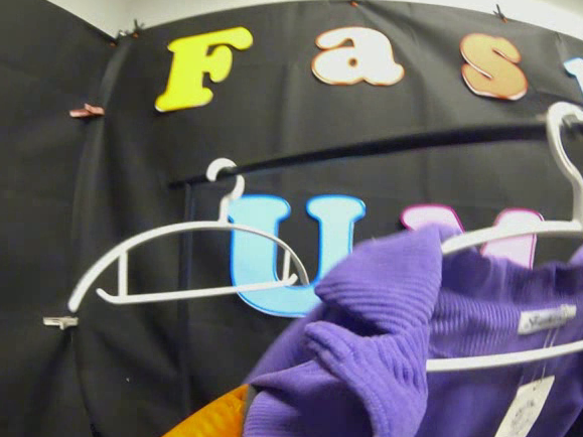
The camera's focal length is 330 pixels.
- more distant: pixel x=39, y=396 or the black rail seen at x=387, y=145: Pixel x=39, y=396.
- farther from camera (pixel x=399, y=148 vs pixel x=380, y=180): Pixel x=380, y=180.
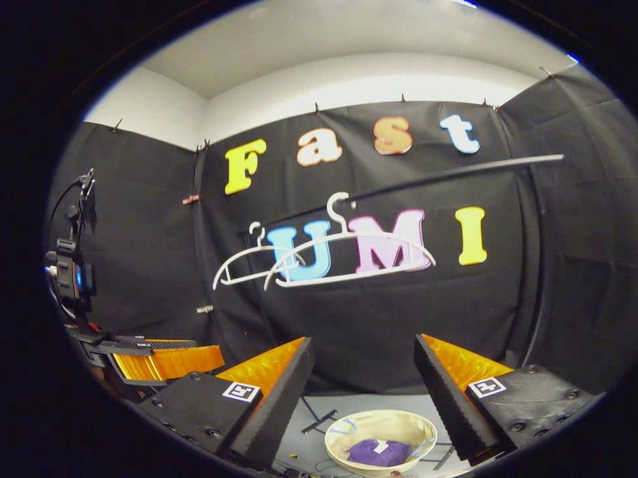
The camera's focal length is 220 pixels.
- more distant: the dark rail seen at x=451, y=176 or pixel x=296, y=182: Pixel x=296, y=182.
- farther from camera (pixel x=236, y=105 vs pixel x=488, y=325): Pixel x=236, y=105.
